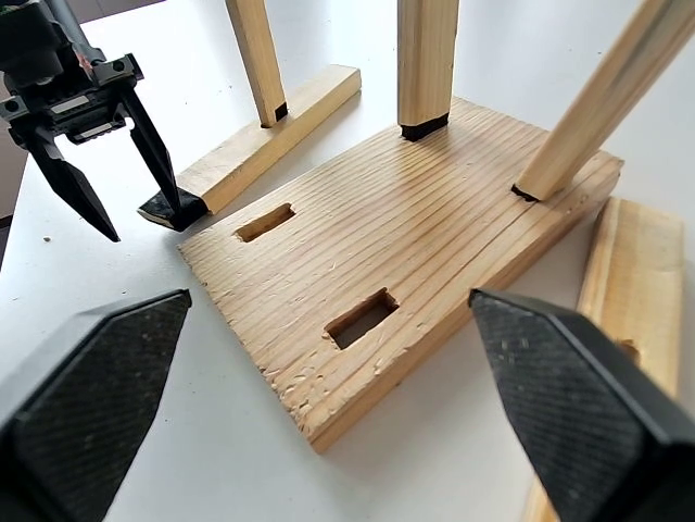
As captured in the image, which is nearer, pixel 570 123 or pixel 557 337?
pixel 557 337

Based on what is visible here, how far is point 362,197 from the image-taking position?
19.6 centimetres

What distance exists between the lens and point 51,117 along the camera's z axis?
18.4cm

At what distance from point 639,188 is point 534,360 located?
21.5cm

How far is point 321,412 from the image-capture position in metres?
0.127

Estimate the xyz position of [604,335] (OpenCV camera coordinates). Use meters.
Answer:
(0.050, 0.011, 0.063)

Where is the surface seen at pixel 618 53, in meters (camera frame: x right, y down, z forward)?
(0.103, -0.084, 0.121)

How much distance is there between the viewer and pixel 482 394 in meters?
0.146

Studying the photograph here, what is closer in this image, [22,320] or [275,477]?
[275,477]

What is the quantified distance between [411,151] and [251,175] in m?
0.122

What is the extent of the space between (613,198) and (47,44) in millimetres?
285

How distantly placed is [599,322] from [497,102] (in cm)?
22.7

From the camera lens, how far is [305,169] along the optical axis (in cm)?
26.1

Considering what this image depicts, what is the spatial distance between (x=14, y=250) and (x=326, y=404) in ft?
0.877

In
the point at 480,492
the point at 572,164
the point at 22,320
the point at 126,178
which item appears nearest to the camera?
the point at 480,492

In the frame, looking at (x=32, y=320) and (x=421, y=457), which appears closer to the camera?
(x=421, y=457)

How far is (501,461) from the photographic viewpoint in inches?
5.15

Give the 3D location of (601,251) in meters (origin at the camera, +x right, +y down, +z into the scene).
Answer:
(0.127, -0.013, 0.162)

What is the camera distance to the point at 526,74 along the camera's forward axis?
0.308m

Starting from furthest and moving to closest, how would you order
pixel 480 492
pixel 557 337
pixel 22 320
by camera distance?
pixel 22 320
pixel 480 492
pixel 557 337

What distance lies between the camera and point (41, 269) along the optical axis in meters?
0.224

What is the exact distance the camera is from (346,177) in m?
0.209

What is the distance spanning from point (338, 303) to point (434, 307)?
44 millimetres
